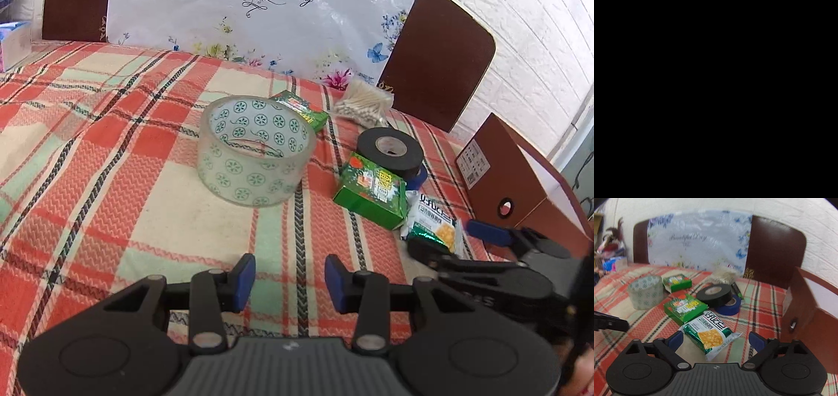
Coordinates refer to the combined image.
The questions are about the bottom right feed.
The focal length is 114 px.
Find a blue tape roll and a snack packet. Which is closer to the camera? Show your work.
Blue tape roll: pixel (728, 306), depth: about 21.6 cm
Snack packet: pixel (710, 332), depth: about 15.0 cm
Compare the depths: 15.0 < 21.6
Closer to the camera: snack packet
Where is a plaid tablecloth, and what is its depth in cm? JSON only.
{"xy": [640, 324], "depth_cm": 16.5}
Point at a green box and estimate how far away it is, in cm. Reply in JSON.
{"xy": [685, 307], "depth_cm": 19.1}
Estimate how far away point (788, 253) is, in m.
0.30
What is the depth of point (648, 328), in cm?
16.3
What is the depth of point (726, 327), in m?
0.16
